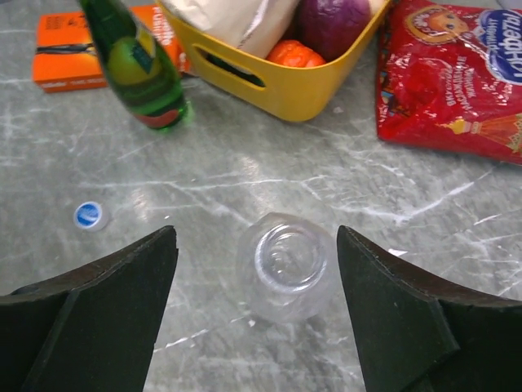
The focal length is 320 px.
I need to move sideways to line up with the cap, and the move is 18 cm left.
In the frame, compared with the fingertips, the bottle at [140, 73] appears higher.
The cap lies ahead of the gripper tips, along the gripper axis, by 11 cm.
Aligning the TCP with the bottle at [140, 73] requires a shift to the left.
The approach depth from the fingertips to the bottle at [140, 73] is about 19 cm.
